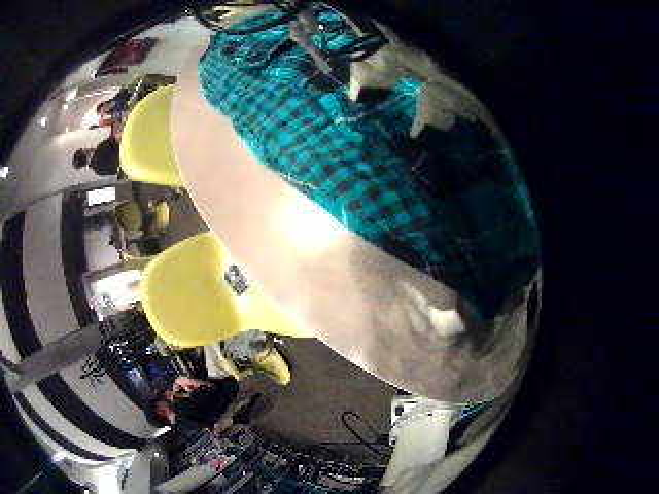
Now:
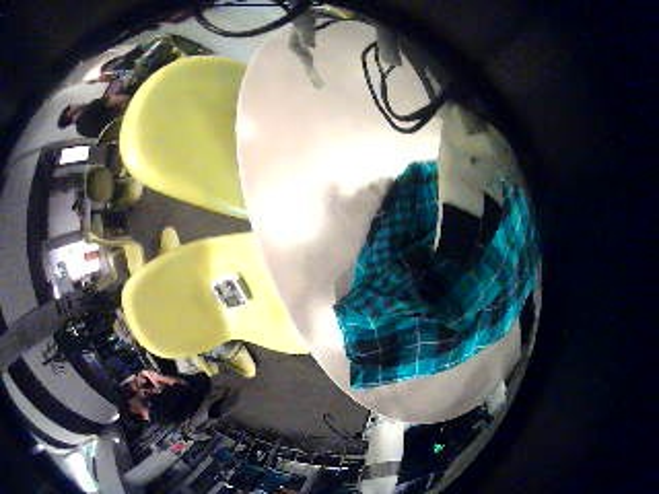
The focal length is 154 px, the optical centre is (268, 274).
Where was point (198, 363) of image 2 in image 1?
[227, 367]
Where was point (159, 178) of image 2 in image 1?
[148, 169]
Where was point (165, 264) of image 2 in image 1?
[177, 252]
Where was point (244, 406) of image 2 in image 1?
[283, 417]
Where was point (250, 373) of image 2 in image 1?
[284, 380]
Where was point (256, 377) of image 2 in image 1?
[289, 383]
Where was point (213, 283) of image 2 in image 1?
[222, 269]
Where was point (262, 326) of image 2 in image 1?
[271, 307]
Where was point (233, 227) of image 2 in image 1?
hidden
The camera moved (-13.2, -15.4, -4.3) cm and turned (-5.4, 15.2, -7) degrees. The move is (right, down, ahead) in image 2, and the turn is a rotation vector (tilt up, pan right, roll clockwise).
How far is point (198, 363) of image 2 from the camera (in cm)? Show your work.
Same point in image 1: (227, 367)
Lens distortion: too large to triangulate
Depth by eye: about 104.2 cm
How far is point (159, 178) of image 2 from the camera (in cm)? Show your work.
Same point in image 1: (148, 169)
Lens distortion: too large to triangulate
Depth by eye: about 20.4 cm
